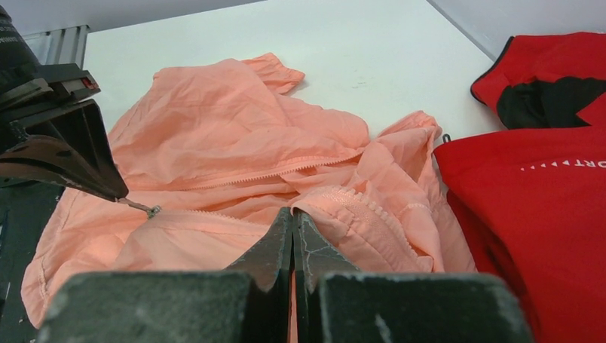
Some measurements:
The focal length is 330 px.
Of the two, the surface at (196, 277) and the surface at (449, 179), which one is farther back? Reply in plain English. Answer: Farther: the surface at (449, 179)
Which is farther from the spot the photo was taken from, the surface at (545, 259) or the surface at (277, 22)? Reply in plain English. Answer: The more distant is the surface at (277, 22).
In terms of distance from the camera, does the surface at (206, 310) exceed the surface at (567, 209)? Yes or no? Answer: no
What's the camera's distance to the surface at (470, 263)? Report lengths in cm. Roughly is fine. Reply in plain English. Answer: The camera is 35cm from the surface at (470, 263).
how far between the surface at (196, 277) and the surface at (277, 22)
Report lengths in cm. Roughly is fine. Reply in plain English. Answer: Straight line: 70cm.
